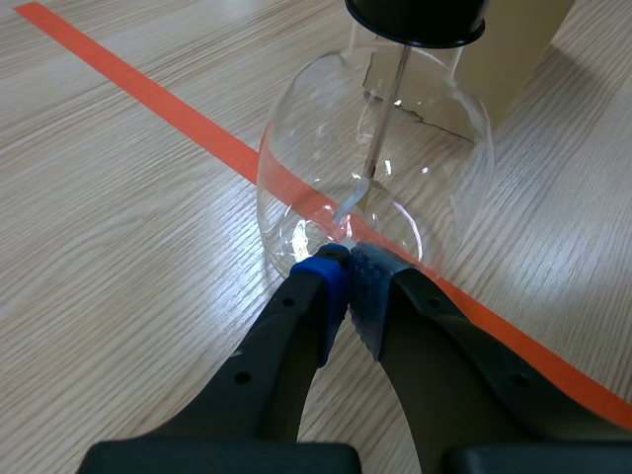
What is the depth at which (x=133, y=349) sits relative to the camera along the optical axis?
6.49 inches

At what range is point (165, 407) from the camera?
0.153 metres

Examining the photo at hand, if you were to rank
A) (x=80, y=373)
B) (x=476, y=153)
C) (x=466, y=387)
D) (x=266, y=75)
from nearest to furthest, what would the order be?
1. (x=466, y=387)
2. (x=80, y=373)
3. (x=476, y=153)
4. (x=266, y=75)

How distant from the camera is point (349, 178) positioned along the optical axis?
0.220 meters

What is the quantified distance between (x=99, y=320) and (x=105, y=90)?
0.557 feet

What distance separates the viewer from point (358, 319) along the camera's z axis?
12.5 cm

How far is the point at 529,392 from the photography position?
0.207 feet

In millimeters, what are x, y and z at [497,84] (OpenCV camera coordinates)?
(105, -95, 227)

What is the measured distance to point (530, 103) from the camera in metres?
0.288

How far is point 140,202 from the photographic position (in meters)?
0.208

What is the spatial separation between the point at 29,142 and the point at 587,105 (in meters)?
0.384

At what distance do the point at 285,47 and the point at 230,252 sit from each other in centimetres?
19.3

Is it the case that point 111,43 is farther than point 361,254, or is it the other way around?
point 111,43

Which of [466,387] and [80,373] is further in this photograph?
[80,373]

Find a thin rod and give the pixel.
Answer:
(384, 118)

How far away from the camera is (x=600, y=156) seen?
0.261 metres

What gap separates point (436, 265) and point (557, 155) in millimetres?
133

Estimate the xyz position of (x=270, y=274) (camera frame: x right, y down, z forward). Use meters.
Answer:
(-0.024, 0.014, 0.190)
